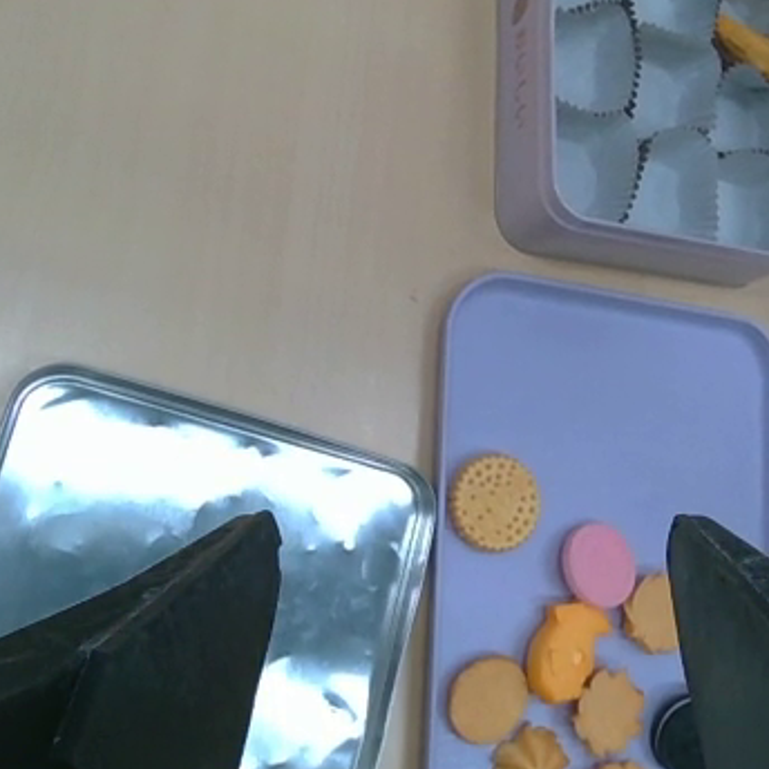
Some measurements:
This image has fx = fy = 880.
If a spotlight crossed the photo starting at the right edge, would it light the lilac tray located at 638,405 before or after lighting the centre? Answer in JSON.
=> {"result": "before"}
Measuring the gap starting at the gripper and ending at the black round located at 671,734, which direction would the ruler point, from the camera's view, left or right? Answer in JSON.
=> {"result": "right"}
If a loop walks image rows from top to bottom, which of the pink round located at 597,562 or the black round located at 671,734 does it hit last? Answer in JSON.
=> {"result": "the black round"}
